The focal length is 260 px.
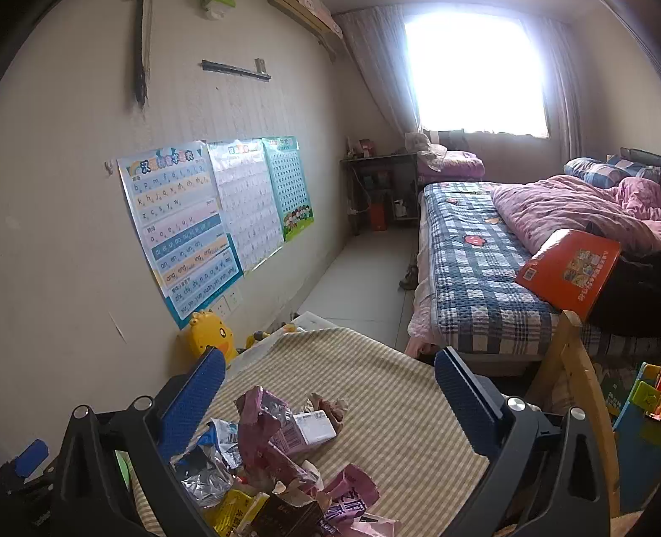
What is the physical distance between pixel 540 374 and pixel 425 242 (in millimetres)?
676

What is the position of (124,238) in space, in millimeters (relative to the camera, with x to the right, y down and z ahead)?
(-588, -92, 561)

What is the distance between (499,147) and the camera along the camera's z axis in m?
1.984

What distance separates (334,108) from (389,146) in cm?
68.2

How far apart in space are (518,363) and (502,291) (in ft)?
0.526

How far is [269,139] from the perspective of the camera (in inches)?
48.14

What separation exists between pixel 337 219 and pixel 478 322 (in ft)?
5.989

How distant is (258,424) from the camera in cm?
18.0

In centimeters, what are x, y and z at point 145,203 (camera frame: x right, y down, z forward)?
(-56.5, -20.5, 62.4)

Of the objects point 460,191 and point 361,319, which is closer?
point 361,319

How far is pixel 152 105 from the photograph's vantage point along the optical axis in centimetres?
57.2

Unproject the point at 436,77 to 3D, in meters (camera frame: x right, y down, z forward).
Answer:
(1.055, -1.935, 1.898)

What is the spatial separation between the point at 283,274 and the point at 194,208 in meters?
0.657

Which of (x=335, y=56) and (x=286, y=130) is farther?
(x=335, y=56)

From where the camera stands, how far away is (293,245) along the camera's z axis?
1.477m

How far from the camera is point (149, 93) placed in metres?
0.546

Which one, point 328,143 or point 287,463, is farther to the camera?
point 328,143

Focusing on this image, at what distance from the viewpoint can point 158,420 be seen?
58 millimetres

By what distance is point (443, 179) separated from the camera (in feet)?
6.195

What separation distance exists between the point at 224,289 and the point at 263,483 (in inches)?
33.34

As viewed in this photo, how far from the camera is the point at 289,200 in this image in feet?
4.702

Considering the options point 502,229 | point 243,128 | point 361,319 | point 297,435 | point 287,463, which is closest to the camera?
point 287,463

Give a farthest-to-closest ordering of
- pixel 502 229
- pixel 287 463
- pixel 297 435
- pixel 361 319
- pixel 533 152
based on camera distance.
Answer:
pixel 533 152
pixel 361 319
pixel 502 229
pixel 297 435
pixel 287 463
